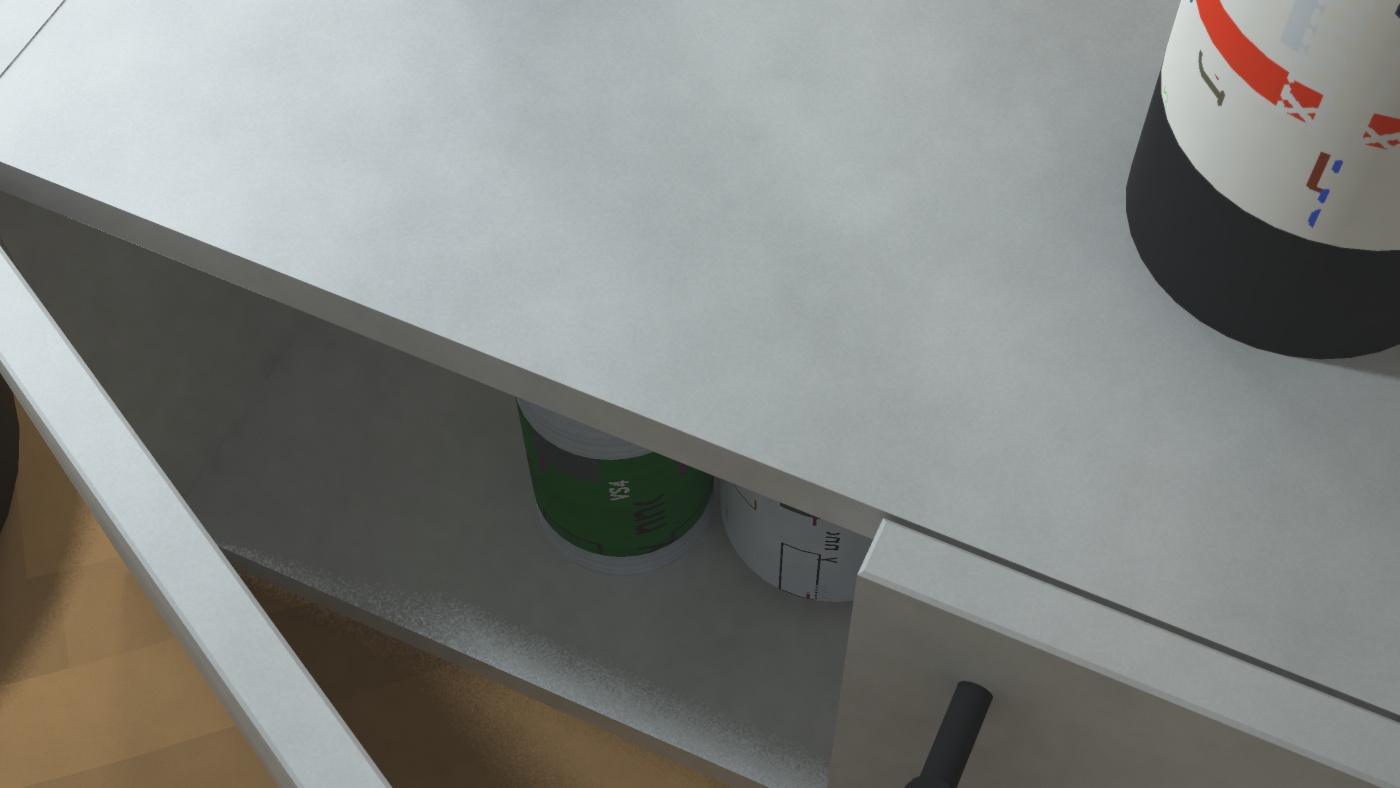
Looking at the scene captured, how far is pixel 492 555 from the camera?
588 millimetres

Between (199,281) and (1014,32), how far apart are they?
0.857 feet

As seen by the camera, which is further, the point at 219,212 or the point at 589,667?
the point at 589,667

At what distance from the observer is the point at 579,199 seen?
415mm

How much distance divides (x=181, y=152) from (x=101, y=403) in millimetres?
67

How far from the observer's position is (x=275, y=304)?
60.9 centimetres

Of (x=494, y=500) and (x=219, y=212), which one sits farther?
(x=494, y=500)

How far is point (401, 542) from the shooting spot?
59.1 cm

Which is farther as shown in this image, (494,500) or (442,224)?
(494,500)

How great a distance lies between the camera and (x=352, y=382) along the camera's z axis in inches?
24.49

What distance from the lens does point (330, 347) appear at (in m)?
0.63

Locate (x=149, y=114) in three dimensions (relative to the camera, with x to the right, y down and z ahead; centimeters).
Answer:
(-12.9, -6.5, 42.9)

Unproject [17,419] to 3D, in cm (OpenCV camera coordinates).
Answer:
(-23.5, 0.9, 63.1)

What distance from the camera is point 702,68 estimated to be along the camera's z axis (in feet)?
1.42

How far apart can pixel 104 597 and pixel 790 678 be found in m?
0.23

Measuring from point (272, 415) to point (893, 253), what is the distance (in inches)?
11.15

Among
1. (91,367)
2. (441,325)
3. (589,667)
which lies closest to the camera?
(441,325)

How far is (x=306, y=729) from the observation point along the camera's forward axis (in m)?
0.35

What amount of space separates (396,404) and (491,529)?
2.30 inches

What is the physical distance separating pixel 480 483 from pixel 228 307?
0.321 feet

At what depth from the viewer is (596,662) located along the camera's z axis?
22.39 inches

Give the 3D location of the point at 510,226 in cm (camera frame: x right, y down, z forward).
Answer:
(-4.2, -3.7, 41.1)

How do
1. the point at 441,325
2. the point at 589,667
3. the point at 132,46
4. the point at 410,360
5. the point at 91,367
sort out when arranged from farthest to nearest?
the point at 410,360
the point at 589,667
the point at 91,367
the point at 132,46
the point at 441,325
